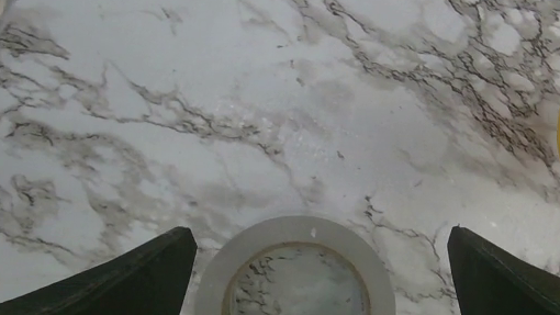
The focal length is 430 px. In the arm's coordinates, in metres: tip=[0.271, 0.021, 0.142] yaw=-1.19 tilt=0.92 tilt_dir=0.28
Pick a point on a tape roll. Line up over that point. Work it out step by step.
Tape roll: pixel (216, 308)
Spot straight below the gripper: (306, 223)
Gap right in the picture ≈ -0.047 m
Gap up in the picture ≈ -0.046 m
Picture right, in the arm's axes = (cos(yaw), sin(yaw)) = (cos(-1.19), sin(-1.19)) = (0.372, -0.928)
Picture up, in the arm's axes = (-sin(yaw), cos(yaw)) = (0.928, 0.372)
Move = gap right * picture right + gap up * picture up = -0.047 * (0.372, -0.928) + (-0.046) * (0.928, 0.372) = (-0.060, 0.027) m
Goal = tip + move = (0.271, 0.021) + (-0.060, 0.027) = (0.211, 0.048) m
Distance to move = sqrt((-0.060)^2 + 0.027^2) = 0.066 m
Already lined up (within 0.02 m)? 0.066 >= 0.02, so no
